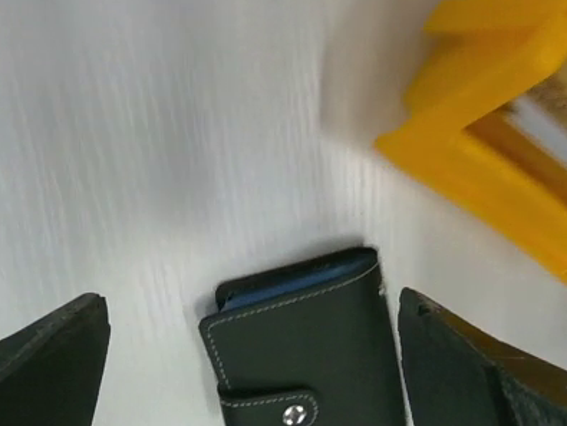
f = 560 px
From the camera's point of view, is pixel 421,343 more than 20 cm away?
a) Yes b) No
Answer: b
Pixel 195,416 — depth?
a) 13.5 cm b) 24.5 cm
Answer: b
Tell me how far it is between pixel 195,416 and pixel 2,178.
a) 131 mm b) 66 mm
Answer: a
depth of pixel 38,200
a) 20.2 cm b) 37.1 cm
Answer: a
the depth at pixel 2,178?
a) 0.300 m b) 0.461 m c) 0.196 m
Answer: c
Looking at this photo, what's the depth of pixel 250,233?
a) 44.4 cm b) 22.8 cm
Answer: b
